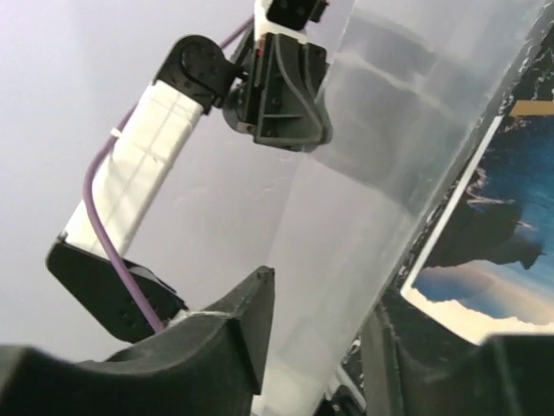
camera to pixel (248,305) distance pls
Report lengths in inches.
approximately 4.4 inches

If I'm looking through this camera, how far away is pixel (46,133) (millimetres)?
approximately 688 millimetres

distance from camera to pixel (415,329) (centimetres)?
approximately 8.5 centimetres

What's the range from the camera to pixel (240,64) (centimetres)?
approximately 46.6 centimetres

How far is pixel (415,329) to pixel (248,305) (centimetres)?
approximately 4.5 centimetres

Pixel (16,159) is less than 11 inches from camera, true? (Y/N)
N

